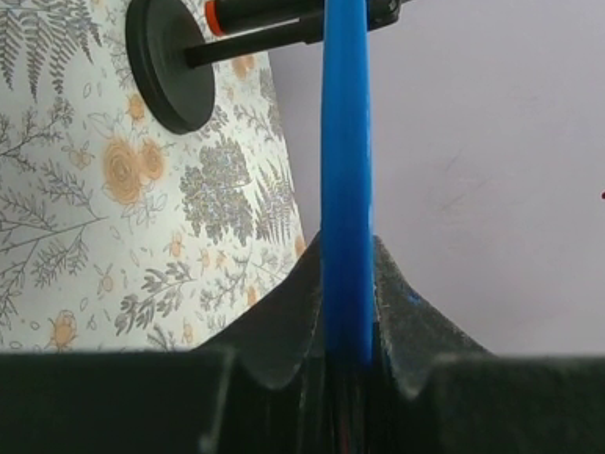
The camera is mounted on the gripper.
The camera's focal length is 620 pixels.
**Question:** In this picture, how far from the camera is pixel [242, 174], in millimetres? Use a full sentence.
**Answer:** From where the picture was taken, pixel [242, 174] is about 614 mm away.

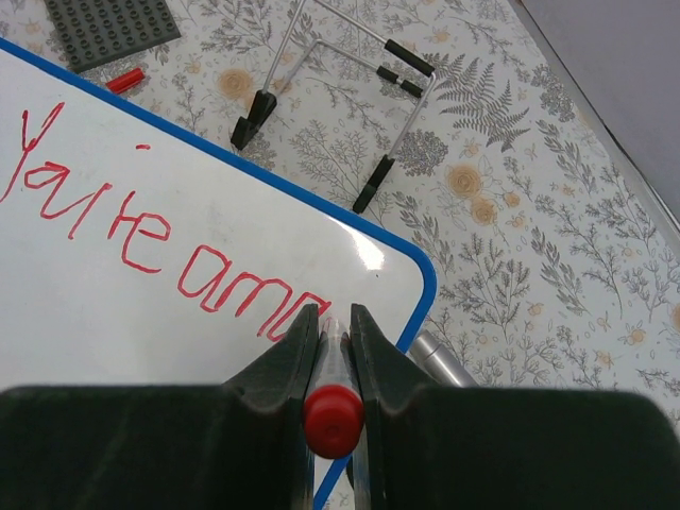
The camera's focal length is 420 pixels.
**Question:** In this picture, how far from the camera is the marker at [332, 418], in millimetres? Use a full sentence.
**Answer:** From where the picture was taken, the marker at [332, 418] is about 66 mm away.

